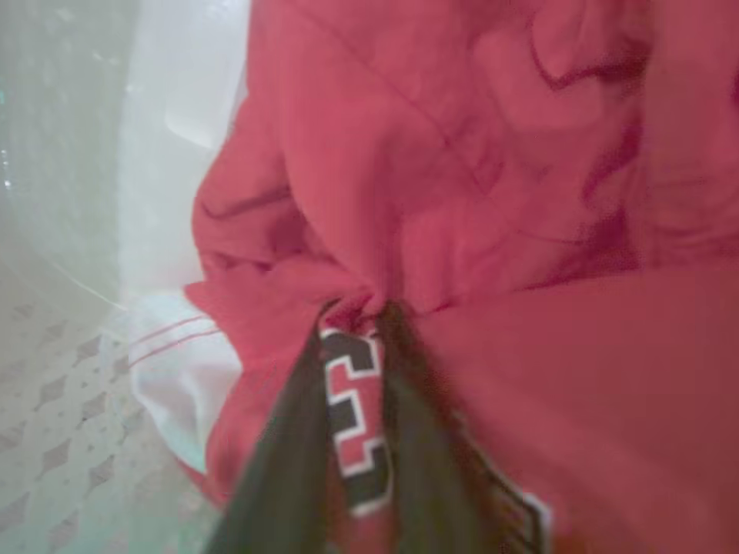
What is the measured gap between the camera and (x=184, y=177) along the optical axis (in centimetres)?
12.4

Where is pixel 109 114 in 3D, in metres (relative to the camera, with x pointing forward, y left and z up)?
(0.111, 0.079, 0.050)

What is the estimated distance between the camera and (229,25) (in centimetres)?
10.3

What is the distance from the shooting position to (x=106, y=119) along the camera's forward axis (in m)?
0.112

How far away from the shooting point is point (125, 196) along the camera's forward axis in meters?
0.126

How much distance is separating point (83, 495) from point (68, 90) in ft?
0.403

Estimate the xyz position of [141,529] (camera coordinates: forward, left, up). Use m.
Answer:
(0.117, 0.071, -0.079)

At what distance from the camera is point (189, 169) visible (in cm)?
12.3

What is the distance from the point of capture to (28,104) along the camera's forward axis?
101mm

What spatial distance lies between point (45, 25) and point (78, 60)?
0.034 ft

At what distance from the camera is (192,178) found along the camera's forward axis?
12.4 cm

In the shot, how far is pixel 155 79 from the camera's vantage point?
0.108 metres

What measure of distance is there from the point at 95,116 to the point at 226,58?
44 mm

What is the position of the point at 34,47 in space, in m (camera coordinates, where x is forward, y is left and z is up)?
(0.095, 0.090, 0.061)

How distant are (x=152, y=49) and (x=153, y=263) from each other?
0.072 metres

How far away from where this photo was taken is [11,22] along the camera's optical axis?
0.292ft

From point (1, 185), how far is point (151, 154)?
4.4 centimetres

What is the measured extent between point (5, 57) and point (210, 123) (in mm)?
52

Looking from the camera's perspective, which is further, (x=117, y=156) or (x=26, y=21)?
(x=117, y=156)
